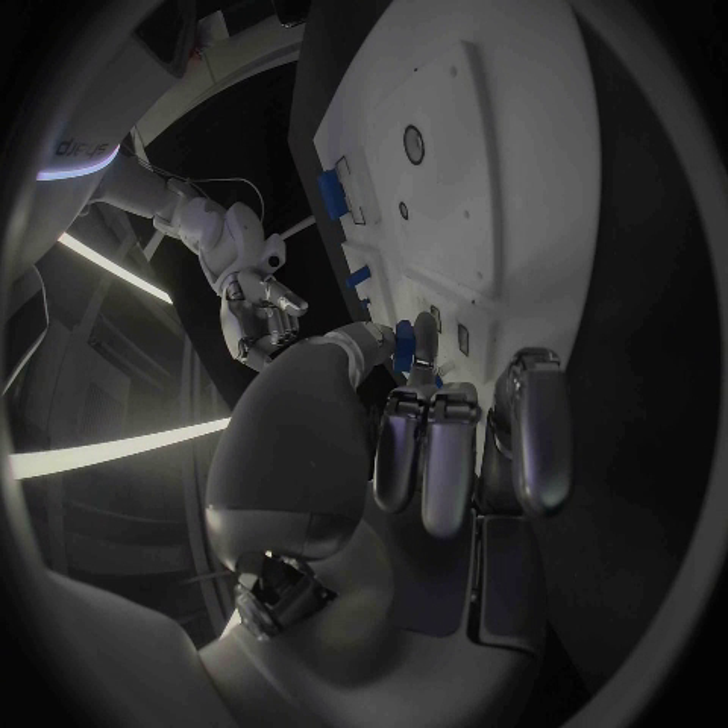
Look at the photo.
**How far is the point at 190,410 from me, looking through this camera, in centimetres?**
around 169.5 centimetres

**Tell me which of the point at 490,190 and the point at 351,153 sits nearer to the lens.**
the point at 490,190

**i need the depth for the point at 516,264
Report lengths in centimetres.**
around 9.1 centimetres

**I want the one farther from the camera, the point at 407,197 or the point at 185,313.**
the point at 185,313

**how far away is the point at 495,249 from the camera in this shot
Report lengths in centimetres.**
around 9.5 centimetres

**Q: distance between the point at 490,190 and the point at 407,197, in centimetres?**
around 8.0 centimetres

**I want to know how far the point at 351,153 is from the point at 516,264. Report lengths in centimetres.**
around 18.2 centimetres

